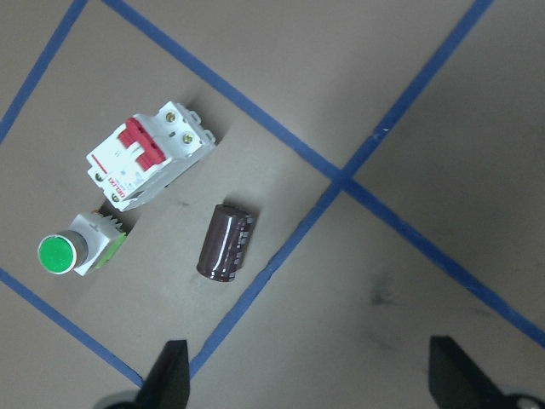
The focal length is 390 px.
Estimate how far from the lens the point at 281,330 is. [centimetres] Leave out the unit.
31.4
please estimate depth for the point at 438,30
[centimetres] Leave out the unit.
27.4
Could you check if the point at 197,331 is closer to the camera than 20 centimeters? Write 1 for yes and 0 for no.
0
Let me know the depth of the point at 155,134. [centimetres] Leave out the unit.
24.0
